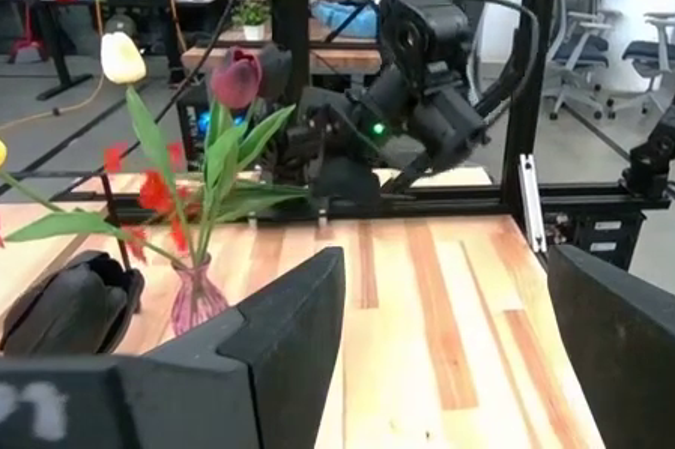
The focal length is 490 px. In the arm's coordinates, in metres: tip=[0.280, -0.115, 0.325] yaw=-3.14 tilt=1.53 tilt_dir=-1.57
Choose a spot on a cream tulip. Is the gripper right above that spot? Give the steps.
Cream tulip: at (122, 59)
Where the gripper would land: below the image
Offset right in the image ≈ -0.269 m
Offset up in the image ≈ 0.354 m
Image right, in the arm's axes = (cos(yaw), sin(yaw)) = (cos(-3.14), sin(-3.14)) = (-1.000, -0.002)
Image up, in the arm's axes = (-sin(yaw), cos(yaw)) = (0.002, -1.000)
Move = offset right · image right + offset up · image up = -0.269 · (-1.000, -0.002) + 0.354 · (0.002, -1.000) = (0.270, -0.353) m
Target = tip + move = (0.280, -0.115) + (0.270, -0.353) = (0.550, -0.468) m
Distance to move = √(0.270² + (-0.353)²) = 0.444 m
Lined up (within 0.02 m)? 0.444 ≥ 0.02, so no
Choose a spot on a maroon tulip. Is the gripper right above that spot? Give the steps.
Maroon tulip: at (235, 78)
Where the gripper would land: below the image
Offset right in the image ≈ -0.146 m
Offset up in the image ≈ 0.290 m
Image right, in the arm's axes = (cos(yaw), sin(yaw)) = (cos(-3.14), sin(-3.14)) = (-1.000, -0.002)
Image up, in the arm's axes = (-sin(yaw), cos(yaw)) = (0.002, -1.000)
Move = offset right · image right + offset up · image up = -0.146 · (-1.000, -0.002) + 0.290 · (0.002, -1.000) = (0.147, -0.290) m
Target = tip + move = (0.280, -0.115) + (0.147, -0.290) = (0.427, -0.405) m
Distance to move = √(0.147² + (-0.290)²) = 0.325 m
Lined up (within 0.02 m)? 0.325 ≥ 0.02, so no
